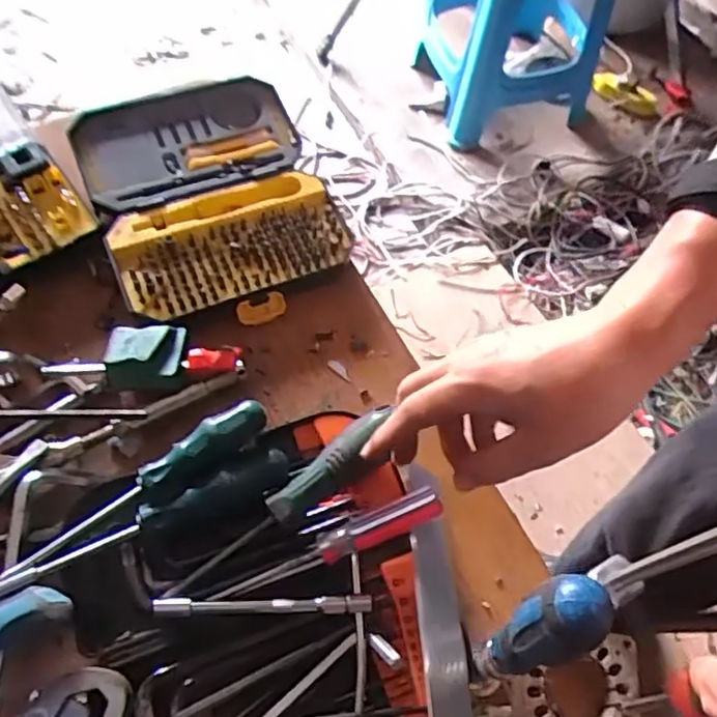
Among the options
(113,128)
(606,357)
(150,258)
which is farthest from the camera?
(113,128)

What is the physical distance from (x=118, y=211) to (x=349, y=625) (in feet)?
1.202

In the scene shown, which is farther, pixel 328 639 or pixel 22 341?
pixel 22 341

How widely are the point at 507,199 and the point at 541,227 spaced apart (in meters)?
0.106

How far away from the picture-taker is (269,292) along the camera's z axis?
50.3 centimetres

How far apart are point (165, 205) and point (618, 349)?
1.252ft

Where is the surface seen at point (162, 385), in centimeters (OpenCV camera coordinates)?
(-13.9, 1.9, 45.5)

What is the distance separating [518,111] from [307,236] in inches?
51.47

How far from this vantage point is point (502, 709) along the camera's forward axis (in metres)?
0.397

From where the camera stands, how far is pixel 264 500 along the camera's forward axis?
1.312 ft

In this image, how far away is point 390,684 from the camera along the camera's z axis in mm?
385

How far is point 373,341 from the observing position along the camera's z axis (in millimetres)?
515

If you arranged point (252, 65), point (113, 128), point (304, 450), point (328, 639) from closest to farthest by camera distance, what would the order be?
point (328, 639) → point (304, 450) → point (113, 128) → point (252, 65)

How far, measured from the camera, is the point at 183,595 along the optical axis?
0.395m

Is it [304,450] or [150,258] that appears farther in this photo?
[150,258]

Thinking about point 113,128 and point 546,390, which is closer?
point 546,390

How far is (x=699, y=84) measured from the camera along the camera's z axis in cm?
176.3

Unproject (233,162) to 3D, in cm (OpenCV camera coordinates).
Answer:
(-10.9, -17.1, 56.1)

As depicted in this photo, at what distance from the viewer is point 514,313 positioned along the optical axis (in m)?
1.400

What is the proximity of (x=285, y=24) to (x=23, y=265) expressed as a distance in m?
1.614

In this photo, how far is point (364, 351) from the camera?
1.668 feet

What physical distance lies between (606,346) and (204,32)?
6.174 feet

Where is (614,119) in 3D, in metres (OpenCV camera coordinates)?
(0.687, -0.640, 1.724)
